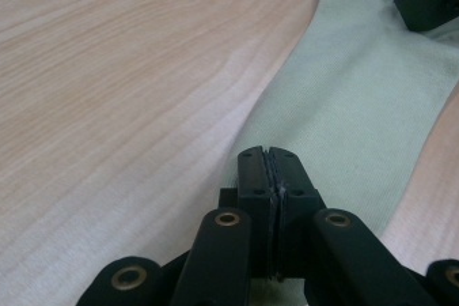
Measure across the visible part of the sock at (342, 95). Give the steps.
True span ≈ 7.1 cm
Opposite edges: (287, 61), (421, 146)
Span in pixels = √((421 - 287)² + (146 - 61)²) = 159 px
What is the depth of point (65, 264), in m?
0.10
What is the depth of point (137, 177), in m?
0.11
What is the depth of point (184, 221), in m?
0.11
